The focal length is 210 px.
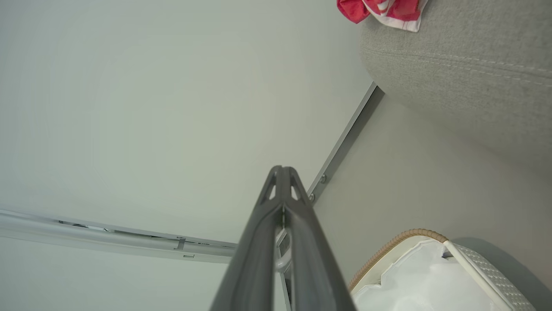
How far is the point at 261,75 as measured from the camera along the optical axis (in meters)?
0.599

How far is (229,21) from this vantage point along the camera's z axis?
0.523m

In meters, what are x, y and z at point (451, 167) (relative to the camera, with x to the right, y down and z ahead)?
(0.387, 0.028, 0.453)

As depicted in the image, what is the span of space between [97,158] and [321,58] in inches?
28.94

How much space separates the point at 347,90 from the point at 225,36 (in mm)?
386

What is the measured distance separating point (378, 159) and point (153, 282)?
79.2 centimetres

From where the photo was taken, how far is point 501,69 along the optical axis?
147 millimetres

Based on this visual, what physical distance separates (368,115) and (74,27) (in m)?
0.870

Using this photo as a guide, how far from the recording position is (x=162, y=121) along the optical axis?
0.616 meters

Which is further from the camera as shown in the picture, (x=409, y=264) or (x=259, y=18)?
(x=259, y=18)

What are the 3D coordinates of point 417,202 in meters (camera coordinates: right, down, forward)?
(0.342, 0.116, 0.502)

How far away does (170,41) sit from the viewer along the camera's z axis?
523 mm

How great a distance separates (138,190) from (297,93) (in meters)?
0.618

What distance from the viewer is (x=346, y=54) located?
0.601 metres

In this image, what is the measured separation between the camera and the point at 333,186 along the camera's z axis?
824 mm

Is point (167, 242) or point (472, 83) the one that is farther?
point (167, 242)

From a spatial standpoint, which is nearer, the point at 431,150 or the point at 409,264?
the point at 409,264

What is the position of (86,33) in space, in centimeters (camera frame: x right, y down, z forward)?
(-45.2, -29.1, 48.0)

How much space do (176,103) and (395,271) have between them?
26.22 inches

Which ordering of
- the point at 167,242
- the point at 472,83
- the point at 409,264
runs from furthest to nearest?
1. the point at 167,242
2. the point at 409,264
3. the point at 472,83

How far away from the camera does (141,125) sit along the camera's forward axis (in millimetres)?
611

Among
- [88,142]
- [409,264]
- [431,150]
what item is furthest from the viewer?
[88,142]

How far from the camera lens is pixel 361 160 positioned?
0.718 m
